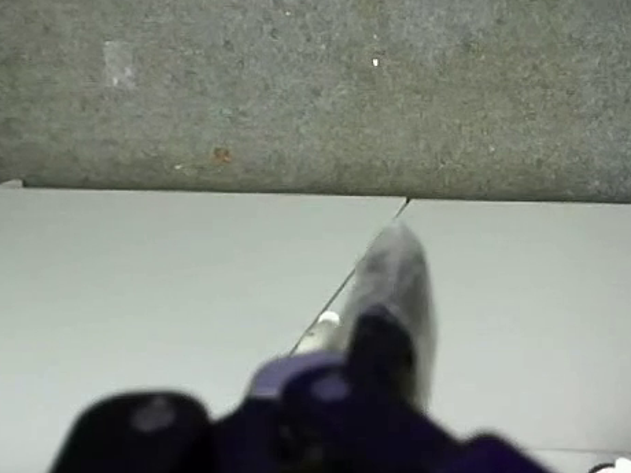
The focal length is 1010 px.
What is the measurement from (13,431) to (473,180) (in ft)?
2.294

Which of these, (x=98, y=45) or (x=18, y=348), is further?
(x=98, y=45)

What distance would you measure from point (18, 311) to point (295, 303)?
25.2 cm

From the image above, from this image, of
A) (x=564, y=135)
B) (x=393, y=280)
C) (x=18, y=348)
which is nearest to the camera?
(x=393, y=280)

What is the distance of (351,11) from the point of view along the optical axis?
126.6cm

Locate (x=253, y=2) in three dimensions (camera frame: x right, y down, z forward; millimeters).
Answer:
(-76, -300, 1307)

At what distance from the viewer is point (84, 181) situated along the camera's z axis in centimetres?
145.0

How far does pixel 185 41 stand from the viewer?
1351 mm

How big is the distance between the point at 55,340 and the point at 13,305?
12.1 cm

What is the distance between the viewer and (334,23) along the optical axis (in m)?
1.278

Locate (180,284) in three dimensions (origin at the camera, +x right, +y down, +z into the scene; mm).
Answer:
(-127, 46, 1017)

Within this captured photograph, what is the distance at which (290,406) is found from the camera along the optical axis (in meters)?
0.115

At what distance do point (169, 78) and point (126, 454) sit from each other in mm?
1297

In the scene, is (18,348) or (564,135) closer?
(18,348)

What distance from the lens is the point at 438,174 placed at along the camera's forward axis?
1279mm

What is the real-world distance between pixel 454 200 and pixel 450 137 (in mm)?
81

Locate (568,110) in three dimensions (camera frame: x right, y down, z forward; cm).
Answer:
(31.1, -15.6, 120.5)

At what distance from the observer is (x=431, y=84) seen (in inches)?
49.41

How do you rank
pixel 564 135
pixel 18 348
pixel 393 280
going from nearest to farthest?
pixel 393 280 < pixel 18 348 < pixel 564 135

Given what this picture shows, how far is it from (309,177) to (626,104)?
16.64 inches

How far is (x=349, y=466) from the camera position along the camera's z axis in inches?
4.10

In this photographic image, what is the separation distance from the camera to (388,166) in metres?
1.299
